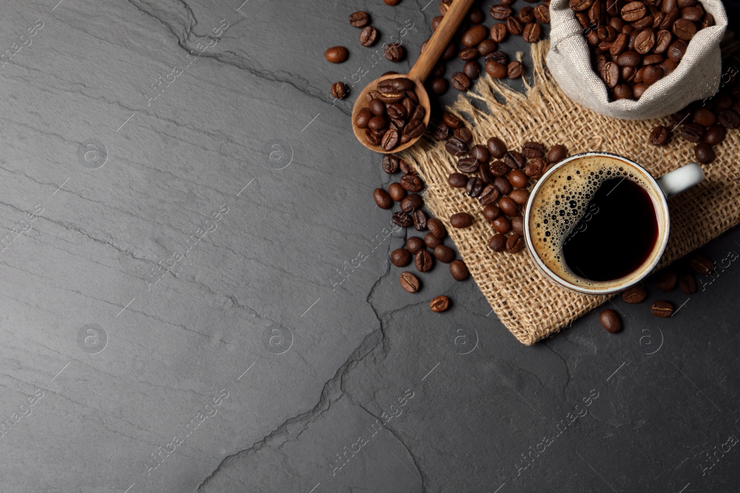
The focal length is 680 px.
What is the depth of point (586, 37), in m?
0.393
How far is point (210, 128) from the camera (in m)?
0.448
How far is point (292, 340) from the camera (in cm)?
44.7
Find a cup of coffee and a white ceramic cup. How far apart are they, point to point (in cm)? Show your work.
Cup of coffee: at (601, 220), depth: about 37.1 cm
White ceramic cup: at (660, 208), depth: about 35.7 cm
Difference across the image: about 2.7 cm
Depth difference = 37.1 - 35.7 = 1.4 cm
Straight-line distance = sqrt(difference across the image^2 + depth difference^2) = sqrt(2.7^2 + 1.4^2) = 3.0 cm
